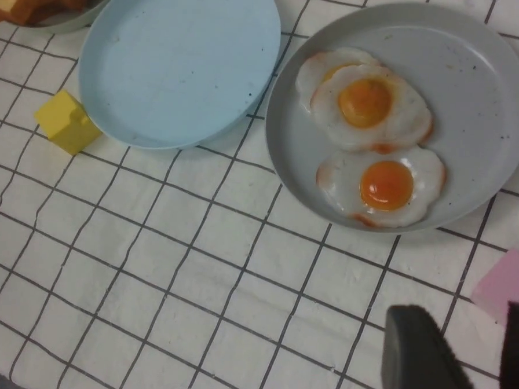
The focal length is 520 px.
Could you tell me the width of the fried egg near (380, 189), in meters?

Approximately 0.055 meters.

